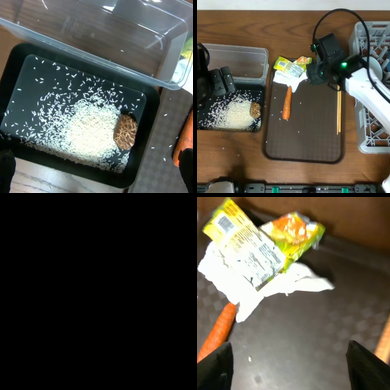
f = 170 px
1. how far is the wrappers @ x=256, y=242 in front of gripper along the direction its pointing
(A) 14.0 cm (B) 6.7 cm (C) 3.2 cm (D) 1.5 cm
(A) 14.0 cm
2. how to center the jaws on the wrappers @ x=256, y=242? left or right, up or down, how much
(A) 4.3 cm to the left and 3.9 cm up (B) 4.3 cm to the left and 3.9 cm down (C) 4.3 cm to the right and 3.9 cm up (D) 4.3 cm to the right and 3.9 cm down
(A) 4.3 cm to the left and 3.9 cm up
